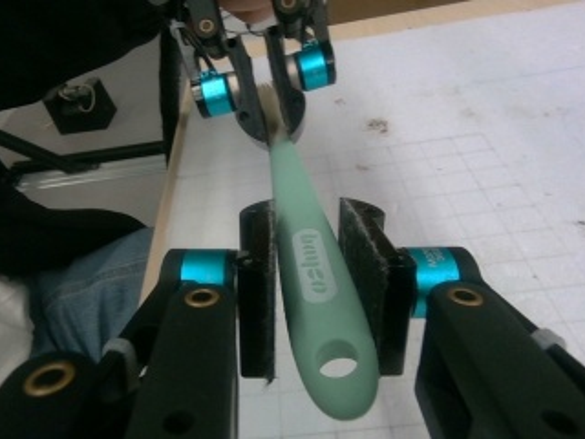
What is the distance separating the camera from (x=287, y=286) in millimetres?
78

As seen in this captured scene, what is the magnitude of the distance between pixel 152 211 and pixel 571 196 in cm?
120.5

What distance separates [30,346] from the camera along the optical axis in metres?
0.283

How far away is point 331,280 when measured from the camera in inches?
3.41

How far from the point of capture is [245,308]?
7.9cm

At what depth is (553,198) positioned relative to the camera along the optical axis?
257 millimetres

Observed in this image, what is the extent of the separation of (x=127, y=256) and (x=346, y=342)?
31.9 centimetres

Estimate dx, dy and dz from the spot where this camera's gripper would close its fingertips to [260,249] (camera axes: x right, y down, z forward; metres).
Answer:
(-0.008, -0.002, -0.030)

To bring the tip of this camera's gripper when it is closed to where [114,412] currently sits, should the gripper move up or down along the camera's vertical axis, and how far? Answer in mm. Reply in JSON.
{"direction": "down", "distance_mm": 20}

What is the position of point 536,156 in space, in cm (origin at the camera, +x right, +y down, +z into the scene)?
(16.9, -4.4, 28.6)

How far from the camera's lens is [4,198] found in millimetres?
295

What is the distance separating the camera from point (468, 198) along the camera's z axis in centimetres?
26.5

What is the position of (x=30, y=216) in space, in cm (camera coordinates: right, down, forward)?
(-21.6, -0.2, 31.1)

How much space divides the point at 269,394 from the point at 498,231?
163mm

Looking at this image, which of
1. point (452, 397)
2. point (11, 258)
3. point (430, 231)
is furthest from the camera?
point (11, 258)

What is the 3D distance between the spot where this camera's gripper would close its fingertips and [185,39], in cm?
9.9

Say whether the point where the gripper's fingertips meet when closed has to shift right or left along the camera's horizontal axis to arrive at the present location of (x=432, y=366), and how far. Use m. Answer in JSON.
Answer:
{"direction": "right", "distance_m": 0.023}

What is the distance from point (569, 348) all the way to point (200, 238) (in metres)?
0.212

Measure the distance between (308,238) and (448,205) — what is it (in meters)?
0.191

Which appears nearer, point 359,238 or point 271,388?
point 359,238

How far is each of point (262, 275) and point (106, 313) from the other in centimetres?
29.1

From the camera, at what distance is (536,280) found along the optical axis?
0.717 ft

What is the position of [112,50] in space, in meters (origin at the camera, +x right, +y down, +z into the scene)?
(-0.129, -0.121, 0.275)

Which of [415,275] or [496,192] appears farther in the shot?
[496,192]

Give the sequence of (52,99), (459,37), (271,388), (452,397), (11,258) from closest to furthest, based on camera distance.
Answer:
(452,397) < (271,388) < (11,258) < (459,37) < (52,99)

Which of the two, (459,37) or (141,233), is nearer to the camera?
(141,233)

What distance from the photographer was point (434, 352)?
0.234ft
